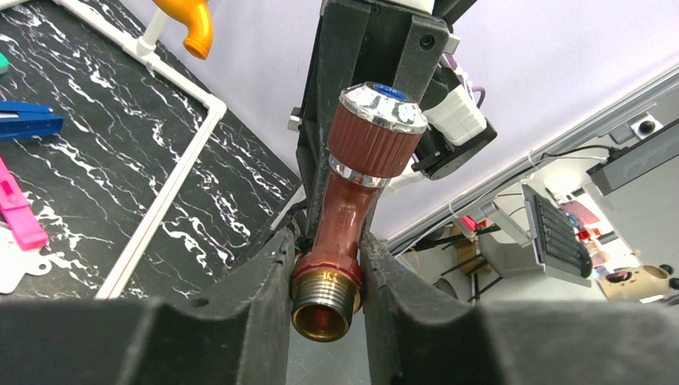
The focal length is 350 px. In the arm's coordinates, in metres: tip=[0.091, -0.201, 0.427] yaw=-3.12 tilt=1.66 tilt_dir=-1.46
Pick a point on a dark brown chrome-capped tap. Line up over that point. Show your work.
Dark brown chrome-capped tap: pixel (378, 127)
Going straight down, the gripper lands at: (327, 237)
Error right in the image ≈ -0.021 m, after correcting for the viewing angle (in raw pixels, the point is right of the landing spot)
Error up in the image ≈ 0.009 m
Image right, in the arm's axes = (cos(yaw), sin(yaw)) = (cos(-3.12), sin(-3.12)) = (-1.000, -0.022)
Image up, in the arm's axes = (-sin(yaw), cos(yaw)) = (0.022, -1.000)
Move = error right × image right + error up × image up = -0.021 × (-1.000, -0.022) + 0.009 × (0.022, -1.000) = (0.021, -0.009) m
Target = tip + move = (0.091, -0.201) + (0.021, -0.009) = (0.112, -0.210) m
Distance to move = √(0.021² + (-0.009)²) = 0.023 m
Lined up before the move (within 0.02 m)? 0.023 ≥ 0.02, so no
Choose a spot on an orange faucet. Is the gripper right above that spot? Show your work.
Orange faucet: pixel (187, 16)
Going straight down, the gripper lands at: (327, 237)
Error right in the image ≈ -0.104 m
Error up in the image ≈ 0.182 m
Image right, in the arm's axes = (cos(yaw), sin(yaw)) = (cos(-3.12), sin(-3.12)) = (-1.000, -0.022)
Image up, in the arm's axes = (-sin(yaw), cos(yaw)) = (0.022, -1.000)
Move = error right × image right + error up × image up = -0.104 × (-1.000, -0.022) + 0.182 × (0.022, -1.000) = (0.108, -0.180) m
Target = tip + move = (0.091, -0.201) + (0.108, -0.180) = (0.199, -0.381) m
Distance to move = √(0.108² + (-0.180)²) = 0.210 m
Lined up (within 0.02 m)? 0.210 ≥ 0.02, so no
